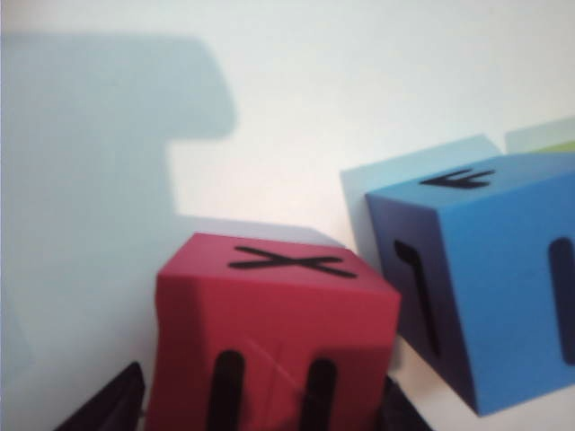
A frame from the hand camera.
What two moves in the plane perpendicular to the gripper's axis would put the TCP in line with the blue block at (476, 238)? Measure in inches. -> Right by 1.9 in and up by 1.3 in
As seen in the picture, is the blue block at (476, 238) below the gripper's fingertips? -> No
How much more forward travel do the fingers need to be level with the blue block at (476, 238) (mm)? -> 10 mm
